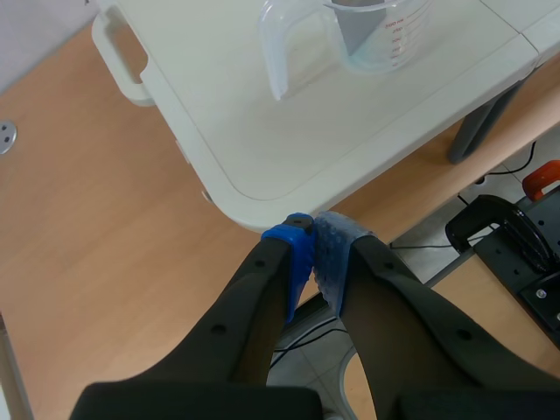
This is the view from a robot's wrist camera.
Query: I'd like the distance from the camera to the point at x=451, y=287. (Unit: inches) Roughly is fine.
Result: 17 inches
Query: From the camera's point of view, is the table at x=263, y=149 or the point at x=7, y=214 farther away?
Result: the point at x=7, y=214
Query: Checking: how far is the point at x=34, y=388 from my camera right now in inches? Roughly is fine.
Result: 21 inches
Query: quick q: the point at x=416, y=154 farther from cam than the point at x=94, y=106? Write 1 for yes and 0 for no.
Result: 0
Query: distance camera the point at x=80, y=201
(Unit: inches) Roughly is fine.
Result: 24 inches
